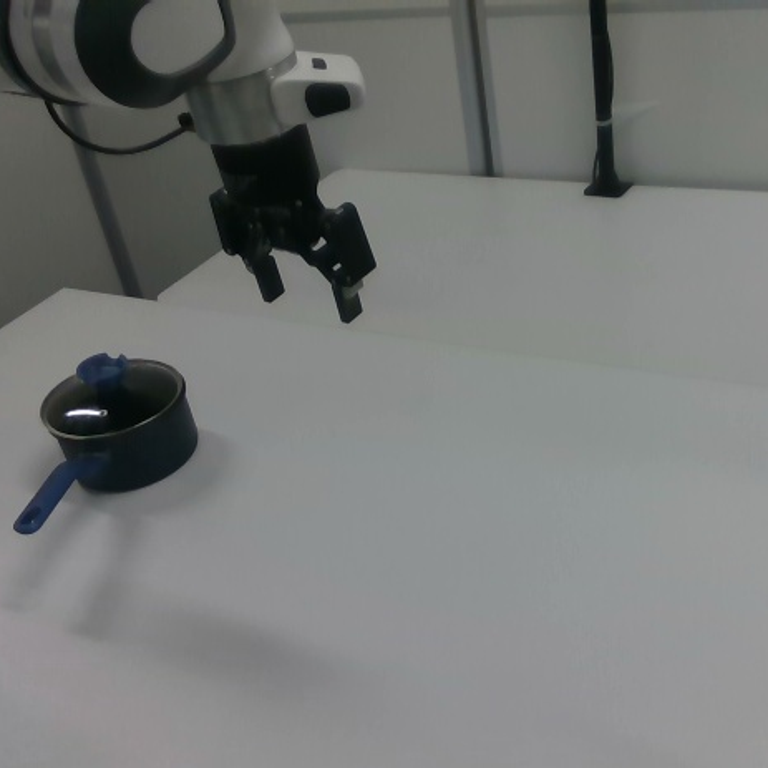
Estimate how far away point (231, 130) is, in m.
0.729
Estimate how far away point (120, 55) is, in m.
0.617
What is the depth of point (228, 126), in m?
0.728
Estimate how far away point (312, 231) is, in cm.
79.6
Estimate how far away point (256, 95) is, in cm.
71.7
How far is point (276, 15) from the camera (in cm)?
71.8
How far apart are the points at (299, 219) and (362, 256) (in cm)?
5.7
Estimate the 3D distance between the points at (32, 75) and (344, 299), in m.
0.282
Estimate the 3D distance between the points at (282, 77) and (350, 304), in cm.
19.0
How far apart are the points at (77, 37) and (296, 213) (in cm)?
22.1
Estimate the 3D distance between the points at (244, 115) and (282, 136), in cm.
5.4
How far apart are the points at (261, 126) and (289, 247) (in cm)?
11.8
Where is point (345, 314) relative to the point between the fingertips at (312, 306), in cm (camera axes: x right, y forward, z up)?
3.3, -3.8, -1.0
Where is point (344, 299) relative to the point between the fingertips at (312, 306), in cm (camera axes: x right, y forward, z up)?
3.2, -4.4, 0.1
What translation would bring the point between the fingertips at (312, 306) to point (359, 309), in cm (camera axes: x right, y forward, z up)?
4.4, -3.6, -0.6
